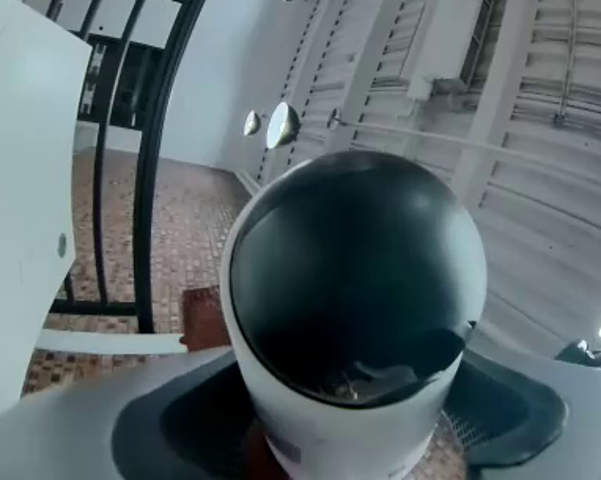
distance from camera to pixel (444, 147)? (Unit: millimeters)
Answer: Approx. 1790 millimeters
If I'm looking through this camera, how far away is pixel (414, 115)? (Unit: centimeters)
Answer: Approx. 176.9 centimeters
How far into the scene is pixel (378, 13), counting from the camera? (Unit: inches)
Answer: Approx. 86.4 inches
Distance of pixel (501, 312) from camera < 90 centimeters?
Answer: No
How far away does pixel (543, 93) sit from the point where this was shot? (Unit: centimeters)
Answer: Approx. 99.2 centimeters
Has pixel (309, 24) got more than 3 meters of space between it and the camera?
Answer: Yes
